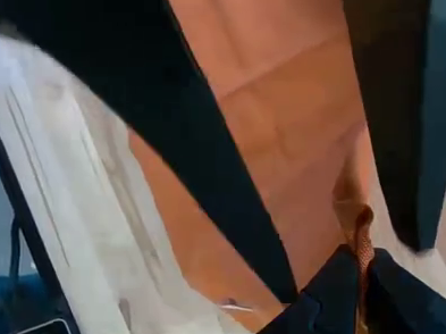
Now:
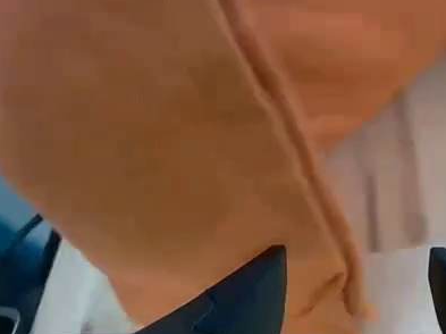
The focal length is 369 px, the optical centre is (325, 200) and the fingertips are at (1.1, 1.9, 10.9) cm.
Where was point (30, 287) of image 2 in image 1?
[51, 300]
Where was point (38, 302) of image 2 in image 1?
[65, 306]
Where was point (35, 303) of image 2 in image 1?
[65, 308]
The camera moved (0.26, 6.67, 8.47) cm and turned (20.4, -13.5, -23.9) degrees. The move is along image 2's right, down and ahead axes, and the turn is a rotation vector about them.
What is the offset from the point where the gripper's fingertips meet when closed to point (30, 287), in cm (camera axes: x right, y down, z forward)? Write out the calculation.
In image 1: (51, 300)
Lens distortion: small
Without the rotation = (51, 300) rotated by (-20.4, 13.5, 23.9) degrees = (105, 324)
Shift in x = 105 − 30 = 75 px
Pixels from centre = 105 − 325 = -220 px
Depth = (focal length × move right − pixels from centre × move ahead) ÷ shift = (369 × 0.26 − (-220) × 8.47) ÷ 75 = (95.94 − (-1863.4)) ÷ 75 = 1959.34 ÷ 75 = 26.1 cm
Right of the camera ≈ -21.2 cm
Down from the camera ≈ 6.3 cm
Offset = (right, down, depth) − fingertips = (-21.2, 6.3, 26.1) − (1.1, 1.9, 10.9) = (-22.3, 4.4, 15.2) cm
Between the fingers? no
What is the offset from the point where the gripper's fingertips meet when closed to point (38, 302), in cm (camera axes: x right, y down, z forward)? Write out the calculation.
In image 1: (65, 306)
Lens distortion: small
Without the rotation = (65, 306) rotated by (-20.4, 13.5, 23.9) degrees = (111, 335)
Shift in x = 111 − 38 = 73 px
Pixels from centre = 111 − 325 = -214 px
Depth = (focal length × move right − pixels from centre × move ahead) ÷ shift = (369 × 0.26 − (-214) × 8.47) ÷ 73 = (95.94 − (-1812.58)) ÷ 73 = 1908.52 ÷ 73 = 26.1 cm
Right of the camera ≈ -20.6 cm
Down from the camera ≈ 7.4 cm
Offset = (right, down, depth) − fingertips = (-20.6, 7.4, 26.1) − (1.1, 1.9, 10.9) = (-21.7, 5.5, 15.2) cm
Between the fingers? no
